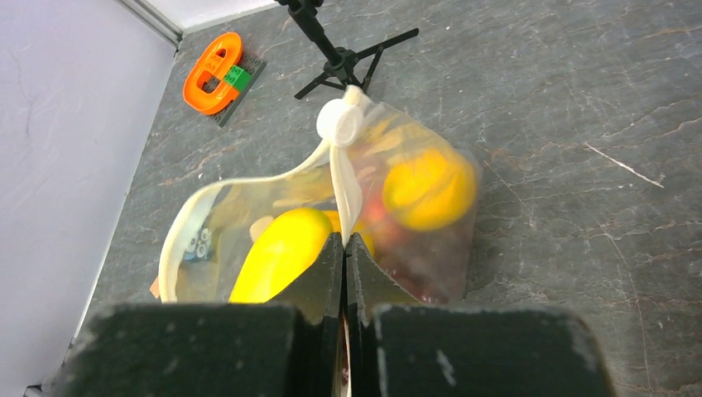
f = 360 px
point x=80, y=130 observed depth	25.6 inches
camera depth of point x=601, y=306	11.2 inches
lens-to-point x=140, y=68 distance	29.0 inches
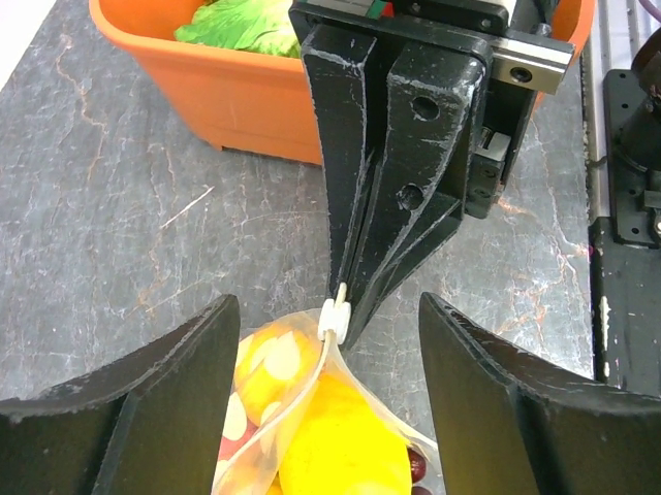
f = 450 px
point x=477, y=202 observed depth	7.3 inches
camera depth of point x=411, y=143	5.1 inches
lens-to-point x=552, y=333 distance	14.6 inches
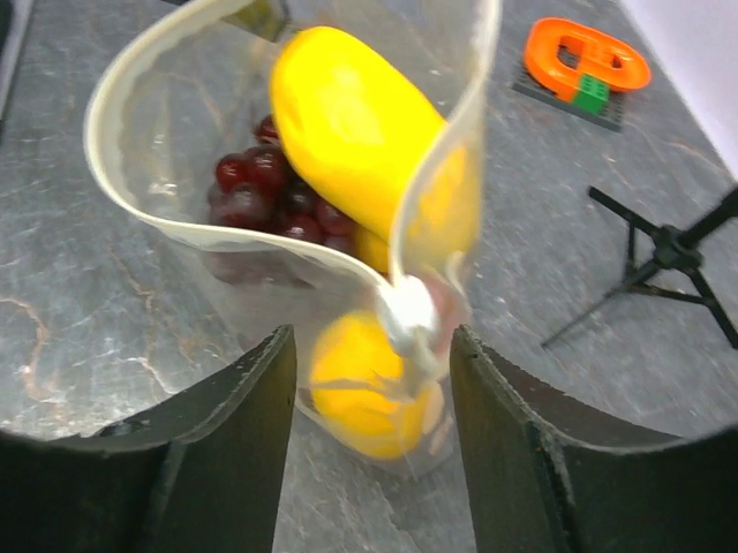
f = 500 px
point x=90, y=308 observed depth	12.9 inches
camera depth of point x=399, y=93	7.9 inches
lens-to-point x=118, y=158 distance	6.3 inches
